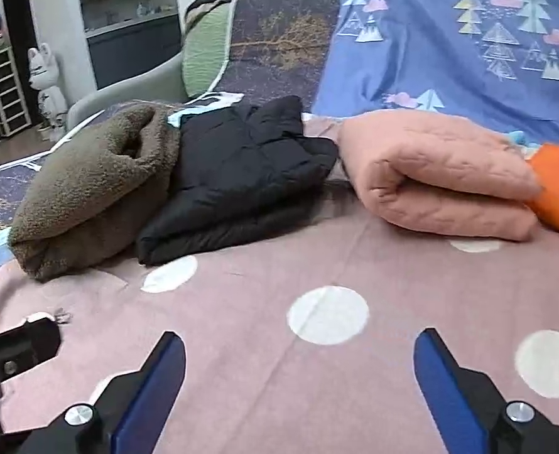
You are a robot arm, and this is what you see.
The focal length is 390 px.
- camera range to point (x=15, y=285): 44.5 cm
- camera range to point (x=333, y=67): 107.9 cm
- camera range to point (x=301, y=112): 57.4 cm
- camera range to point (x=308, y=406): 26.3 cm
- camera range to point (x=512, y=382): 24.3 cm
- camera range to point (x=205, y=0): 138.9 cm
